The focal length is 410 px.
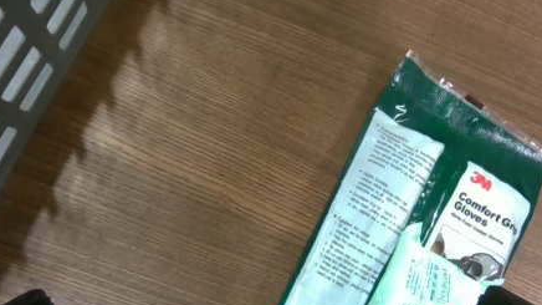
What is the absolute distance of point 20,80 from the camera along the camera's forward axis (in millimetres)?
180

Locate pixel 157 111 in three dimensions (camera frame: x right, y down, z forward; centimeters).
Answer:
(-7.3, -2.6, 26.0)

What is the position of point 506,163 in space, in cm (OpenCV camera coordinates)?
(16.5, 0.8, 28.2)

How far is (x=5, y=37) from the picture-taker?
0.502ft

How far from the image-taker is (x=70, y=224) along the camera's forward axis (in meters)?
0.24

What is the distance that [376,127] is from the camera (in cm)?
27.0

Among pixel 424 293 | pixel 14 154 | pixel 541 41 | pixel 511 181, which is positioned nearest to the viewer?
pixel 14 154

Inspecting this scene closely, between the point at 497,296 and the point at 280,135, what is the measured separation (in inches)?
7.60

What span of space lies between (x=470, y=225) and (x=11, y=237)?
0.29 meters

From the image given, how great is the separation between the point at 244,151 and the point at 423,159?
119 mm

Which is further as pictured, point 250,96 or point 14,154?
point 250,96

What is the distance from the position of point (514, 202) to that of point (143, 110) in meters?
0.26

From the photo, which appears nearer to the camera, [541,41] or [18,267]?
[18,267]

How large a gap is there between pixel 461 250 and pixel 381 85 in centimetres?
12.4

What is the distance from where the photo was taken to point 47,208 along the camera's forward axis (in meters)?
0.24

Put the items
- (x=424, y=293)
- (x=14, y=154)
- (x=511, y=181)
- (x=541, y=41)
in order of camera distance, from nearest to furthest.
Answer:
(x=14, y=154)
(x=424, y=293)
(x=511, y=181)
(x=541, y=41)

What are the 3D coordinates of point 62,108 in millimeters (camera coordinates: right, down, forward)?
(-130, -27, 252)

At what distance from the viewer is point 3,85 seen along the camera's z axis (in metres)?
0.17

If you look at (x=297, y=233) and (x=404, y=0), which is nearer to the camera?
(x=297, y=233)

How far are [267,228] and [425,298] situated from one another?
109 mm

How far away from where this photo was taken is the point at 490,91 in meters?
0.30

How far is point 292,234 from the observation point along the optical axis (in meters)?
0.26

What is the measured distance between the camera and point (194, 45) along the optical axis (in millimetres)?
270
